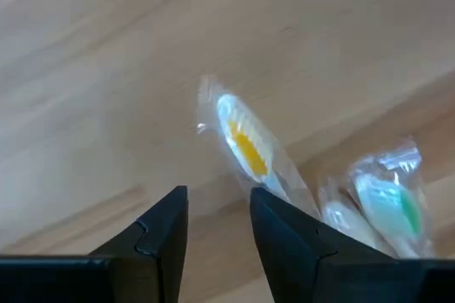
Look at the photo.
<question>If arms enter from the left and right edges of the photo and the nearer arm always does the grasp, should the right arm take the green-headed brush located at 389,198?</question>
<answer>yes</answer>
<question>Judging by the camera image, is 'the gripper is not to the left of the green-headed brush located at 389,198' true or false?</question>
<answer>false</answer>
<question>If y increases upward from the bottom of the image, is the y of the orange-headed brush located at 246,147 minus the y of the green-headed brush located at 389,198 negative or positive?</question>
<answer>positive</answer>
